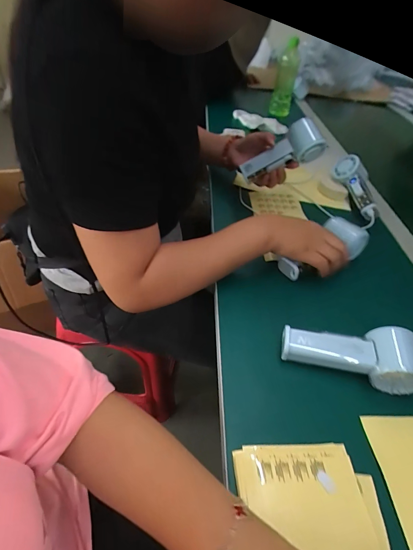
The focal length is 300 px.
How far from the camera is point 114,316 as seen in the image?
585 millimetres

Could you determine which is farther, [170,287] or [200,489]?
[170,287]

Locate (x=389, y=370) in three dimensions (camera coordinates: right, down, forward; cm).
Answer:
(19.6, 10.2, 32.2)

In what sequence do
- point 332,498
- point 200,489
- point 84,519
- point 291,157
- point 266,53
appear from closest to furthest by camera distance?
point 200,489 → point 332,498 → point 84,519 → point 291,157 → point 266,53

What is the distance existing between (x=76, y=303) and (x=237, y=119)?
2.447 feet

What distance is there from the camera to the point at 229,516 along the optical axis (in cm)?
20.1

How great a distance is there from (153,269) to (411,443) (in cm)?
34.4

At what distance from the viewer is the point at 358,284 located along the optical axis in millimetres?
493

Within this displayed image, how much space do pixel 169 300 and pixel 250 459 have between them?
21.7 centimetres

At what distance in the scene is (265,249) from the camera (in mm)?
425

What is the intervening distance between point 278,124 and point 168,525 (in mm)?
1017

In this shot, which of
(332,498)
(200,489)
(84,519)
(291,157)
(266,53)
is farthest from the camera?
(266,53)

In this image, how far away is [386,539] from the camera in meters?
0.26

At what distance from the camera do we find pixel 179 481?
0.721ft

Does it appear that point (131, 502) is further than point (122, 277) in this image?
No

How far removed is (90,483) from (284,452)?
0.18 m

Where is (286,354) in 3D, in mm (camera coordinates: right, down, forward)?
(94, 94, 356)

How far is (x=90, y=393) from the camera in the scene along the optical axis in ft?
0.84

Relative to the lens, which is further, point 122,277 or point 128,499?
point 122,277

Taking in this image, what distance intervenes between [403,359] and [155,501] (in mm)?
280

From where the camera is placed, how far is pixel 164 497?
211mm

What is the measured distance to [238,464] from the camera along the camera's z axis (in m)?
0.28

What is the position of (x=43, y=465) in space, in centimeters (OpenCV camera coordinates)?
(-12.5, 14.5, 22.9)
